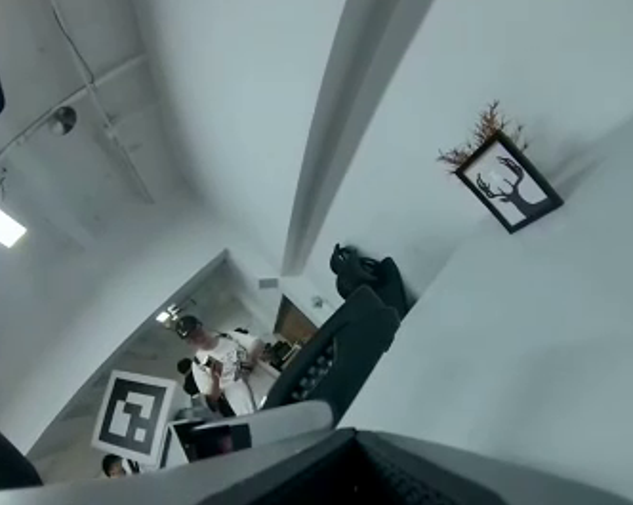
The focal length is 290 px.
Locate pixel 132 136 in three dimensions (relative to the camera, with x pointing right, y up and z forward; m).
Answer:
(-1.433, 0.914, 2.083)

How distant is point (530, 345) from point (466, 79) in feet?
2.357

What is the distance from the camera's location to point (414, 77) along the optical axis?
30.29 inches

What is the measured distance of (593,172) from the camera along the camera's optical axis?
1.320 ft

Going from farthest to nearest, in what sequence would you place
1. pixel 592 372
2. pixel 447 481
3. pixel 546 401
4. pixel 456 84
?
pixel 456 84 → pixel 546 401 → pixel 592 372 → pixel 447 481

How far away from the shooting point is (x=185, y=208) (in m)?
2.899

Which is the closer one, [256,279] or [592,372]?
[592,372]

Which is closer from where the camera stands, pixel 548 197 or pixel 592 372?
pixel 592 372

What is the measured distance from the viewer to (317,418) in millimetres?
184

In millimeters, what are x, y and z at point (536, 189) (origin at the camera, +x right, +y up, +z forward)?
(432, 141, 475)

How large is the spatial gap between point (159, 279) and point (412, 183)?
2.442m

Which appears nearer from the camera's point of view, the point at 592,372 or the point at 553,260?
the point at 592,372

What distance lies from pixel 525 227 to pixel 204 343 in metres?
1.793

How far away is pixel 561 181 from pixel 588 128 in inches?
6.18

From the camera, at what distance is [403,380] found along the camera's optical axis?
471 millimetres

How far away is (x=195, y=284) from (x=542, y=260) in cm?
290.7

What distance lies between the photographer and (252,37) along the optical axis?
94.5 centimetres

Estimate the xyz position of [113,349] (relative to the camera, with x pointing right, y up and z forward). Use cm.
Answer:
(-183.3, -79.4, 228.6)

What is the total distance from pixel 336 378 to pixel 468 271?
1.805 ft

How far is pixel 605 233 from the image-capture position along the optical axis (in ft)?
0.863

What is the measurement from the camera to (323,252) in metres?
2.058

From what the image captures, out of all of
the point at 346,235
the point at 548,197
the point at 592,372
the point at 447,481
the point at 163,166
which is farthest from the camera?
the point at 163,166

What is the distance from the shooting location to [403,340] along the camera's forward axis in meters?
0.648
